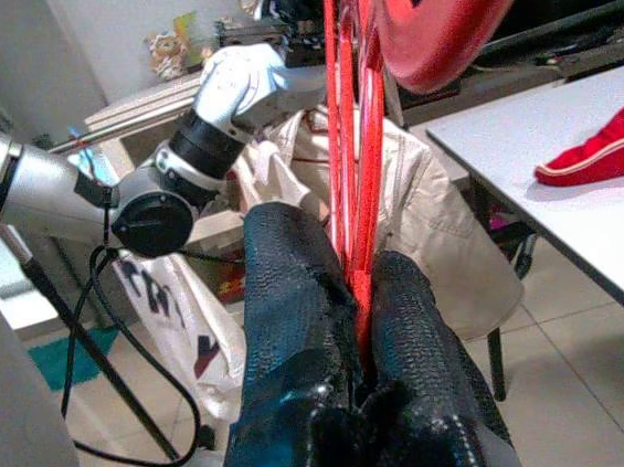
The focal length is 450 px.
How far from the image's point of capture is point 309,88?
12.56 inches

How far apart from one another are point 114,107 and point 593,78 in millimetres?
1015

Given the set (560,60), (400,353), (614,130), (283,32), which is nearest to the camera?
(400,353)

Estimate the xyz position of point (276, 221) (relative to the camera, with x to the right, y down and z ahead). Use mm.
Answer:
(-7, -2, 86)

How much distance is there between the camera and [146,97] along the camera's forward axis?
1.003 meters

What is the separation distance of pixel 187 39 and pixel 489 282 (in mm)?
1081

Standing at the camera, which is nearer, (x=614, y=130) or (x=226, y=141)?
(x=226, y=141)

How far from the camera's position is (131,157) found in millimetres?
1032

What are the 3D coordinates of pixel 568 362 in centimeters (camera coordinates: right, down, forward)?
(59.2, 29.9, 104.1)

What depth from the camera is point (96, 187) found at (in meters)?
0.366

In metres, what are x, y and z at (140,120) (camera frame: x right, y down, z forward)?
(-0.358, -0.235, 0.939)

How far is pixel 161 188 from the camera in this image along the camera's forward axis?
1.206 ft

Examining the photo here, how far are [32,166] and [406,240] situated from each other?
1.979 ft

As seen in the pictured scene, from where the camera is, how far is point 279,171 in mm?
790

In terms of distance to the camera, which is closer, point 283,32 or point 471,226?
point 283,32

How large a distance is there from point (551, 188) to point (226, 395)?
0.635 meters

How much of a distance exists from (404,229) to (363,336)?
2.468ft

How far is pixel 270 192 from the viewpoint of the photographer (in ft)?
2.659

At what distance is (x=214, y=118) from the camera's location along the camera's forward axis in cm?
35.3

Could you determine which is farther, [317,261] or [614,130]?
[614,130]

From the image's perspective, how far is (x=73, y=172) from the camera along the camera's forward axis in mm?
357

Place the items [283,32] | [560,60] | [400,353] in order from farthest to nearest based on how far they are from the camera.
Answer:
[560,60] > [283,32] > [400,353]

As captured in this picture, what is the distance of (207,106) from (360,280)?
0.312 m
